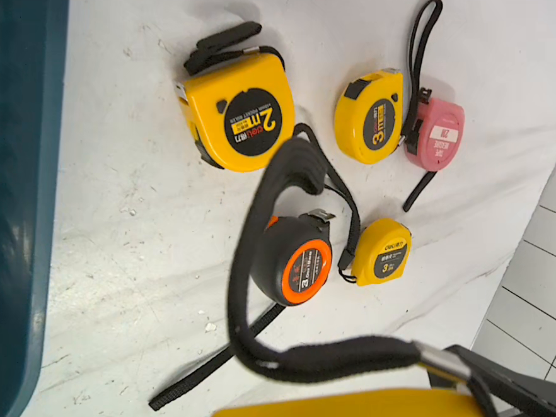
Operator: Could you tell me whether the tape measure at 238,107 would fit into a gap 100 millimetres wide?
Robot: yes
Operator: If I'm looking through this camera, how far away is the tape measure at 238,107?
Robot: 22.7 centimetres
